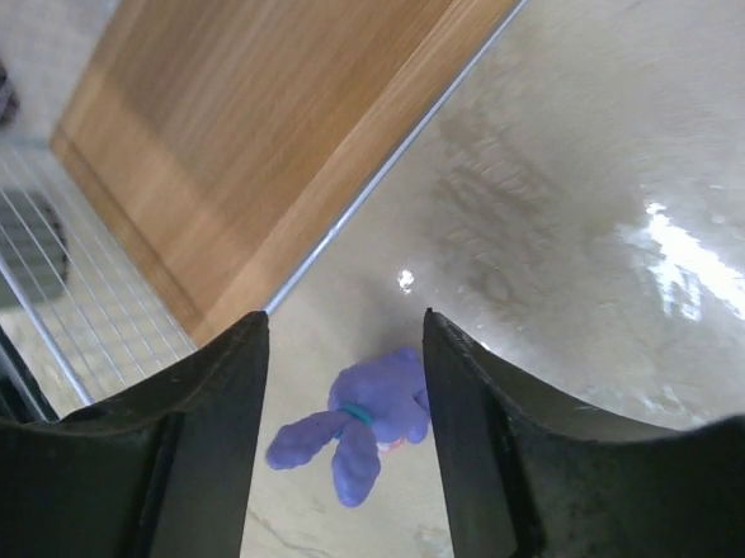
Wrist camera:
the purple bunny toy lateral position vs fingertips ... 0.5 inches right
